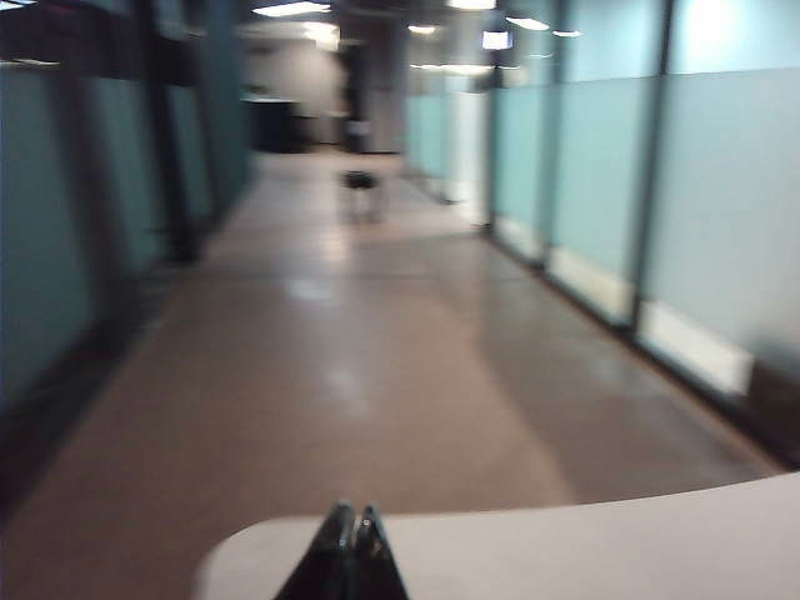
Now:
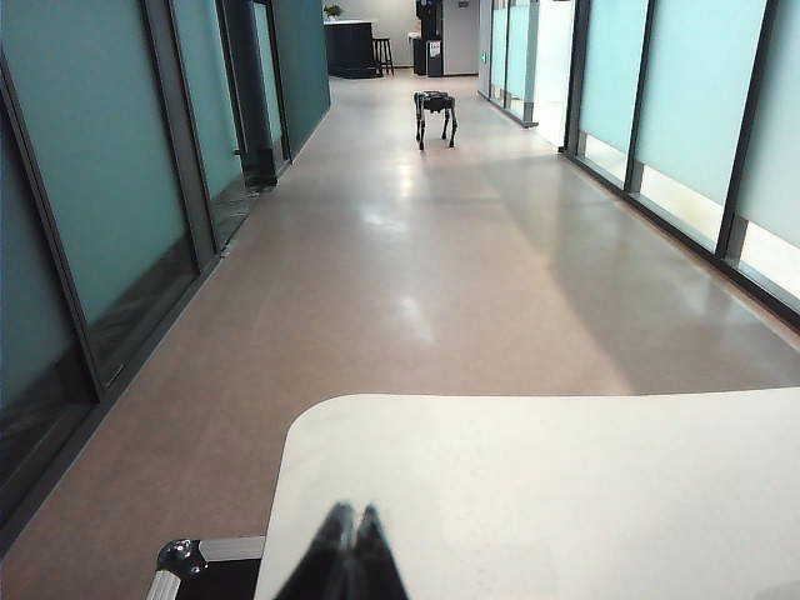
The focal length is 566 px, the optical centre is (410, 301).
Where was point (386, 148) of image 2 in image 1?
[313, 223]
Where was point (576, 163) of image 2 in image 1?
[494, 241]
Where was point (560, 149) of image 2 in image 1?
[480, 227]
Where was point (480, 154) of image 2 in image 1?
[405, 230]
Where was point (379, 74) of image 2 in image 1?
[305, 150]
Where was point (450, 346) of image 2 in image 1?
[379, 427]
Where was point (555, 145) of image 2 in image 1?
[475, 223]
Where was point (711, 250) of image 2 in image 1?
[619, 325]
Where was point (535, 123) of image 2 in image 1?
[455, 201]
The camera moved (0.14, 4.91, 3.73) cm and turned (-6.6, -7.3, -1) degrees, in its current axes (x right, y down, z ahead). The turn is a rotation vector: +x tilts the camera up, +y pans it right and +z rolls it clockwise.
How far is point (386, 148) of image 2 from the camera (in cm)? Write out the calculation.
Same point in image 1: (313, 223)
Lens distortion: small
Corrected for the turn = (313, 223) rotated by (6.6, 7.3, 1) degrees = (387, 156)
Disparity in y = 156 - 148 = 8 px, too small to triangulate
Depth ≈ 460.0 cm
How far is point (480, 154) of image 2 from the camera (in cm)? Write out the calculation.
Same point in image 1: (405, 230)
Lens distortion: small
Corrected for the turn = (405, 230) rotated by (6.6, 7.3, 1) degrees = (480, 162)
Disparity in y = 162 - 154 = 8 px, too small to triangulate
Depth ≈ 424.9 cm
